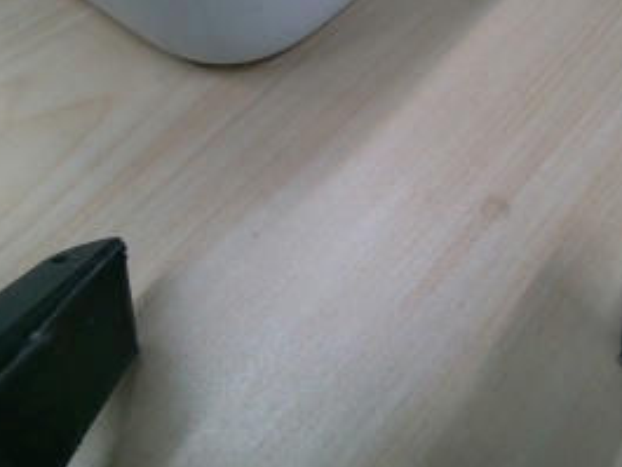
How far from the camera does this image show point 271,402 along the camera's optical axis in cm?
9.3

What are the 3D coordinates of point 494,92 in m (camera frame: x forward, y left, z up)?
(0.123, -0.045, 0.035)

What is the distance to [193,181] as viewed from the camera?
11.4 centimetres

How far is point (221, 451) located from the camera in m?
0.090

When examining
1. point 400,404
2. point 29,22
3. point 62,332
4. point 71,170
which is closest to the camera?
point 62,332

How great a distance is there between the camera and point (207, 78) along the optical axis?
12.7 cm

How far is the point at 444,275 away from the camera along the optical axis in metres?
0.103

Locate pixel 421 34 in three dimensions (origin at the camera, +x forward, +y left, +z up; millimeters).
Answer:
(132, -29, 53)

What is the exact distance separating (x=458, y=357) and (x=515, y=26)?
3.59 inches

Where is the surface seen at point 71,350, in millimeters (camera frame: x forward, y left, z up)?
(70, 32, -16)

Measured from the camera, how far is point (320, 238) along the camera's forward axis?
0.107m

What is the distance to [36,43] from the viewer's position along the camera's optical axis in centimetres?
13.3

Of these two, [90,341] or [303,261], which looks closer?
[90,341]

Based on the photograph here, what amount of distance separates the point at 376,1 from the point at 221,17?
0.051m

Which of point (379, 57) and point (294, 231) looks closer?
point (294, 231)

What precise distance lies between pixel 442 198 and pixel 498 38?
52 millimetres

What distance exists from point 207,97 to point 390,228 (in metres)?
0.055

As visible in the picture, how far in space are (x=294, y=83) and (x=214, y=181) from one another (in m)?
0.033

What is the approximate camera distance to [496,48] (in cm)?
13.0

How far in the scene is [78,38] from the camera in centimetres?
13.4

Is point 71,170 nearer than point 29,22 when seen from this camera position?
Yes

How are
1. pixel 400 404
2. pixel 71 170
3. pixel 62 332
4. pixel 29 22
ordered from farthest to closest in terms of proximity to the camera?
pixel 29 22
pixel 71 170
pixel 400 404
pixel 62 332
